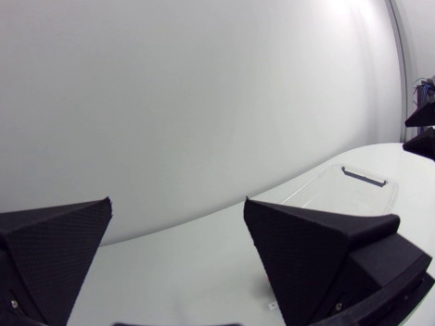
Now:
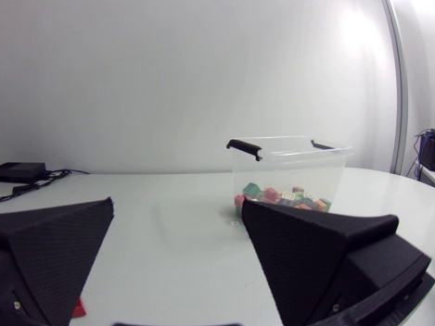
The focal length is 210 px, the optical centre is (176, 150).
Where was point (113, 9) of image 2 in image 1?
[30, 41]
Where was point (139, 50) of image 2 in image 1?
[80, 89]
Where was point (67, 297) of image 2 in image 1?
on the gripper
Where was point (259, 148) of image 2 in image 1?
hidden
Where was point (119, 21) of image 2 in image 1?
[41, 56]
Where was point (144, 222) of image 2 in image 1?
out of view
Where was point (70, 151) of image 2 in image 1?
hidden
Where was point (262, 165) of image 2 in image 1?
hidden
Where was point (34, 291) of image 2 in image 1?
on the gripper
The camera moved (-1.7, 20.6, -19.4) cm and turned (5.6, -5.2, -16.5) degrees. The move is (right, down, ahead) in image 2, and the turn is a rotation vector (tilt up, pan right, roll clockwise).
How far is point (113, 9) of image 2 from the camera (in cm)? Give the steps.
Same point in image 1: (30, 41)
Lens distortion: too large to triangulate
Estimated depth ≈ 67.6 cm
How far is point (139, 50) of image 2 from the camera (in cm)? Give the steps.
Same point in image 1: (80, 89)
Lens distortion: too large to triangulate
Estimated depth ≈ 71.8 cm
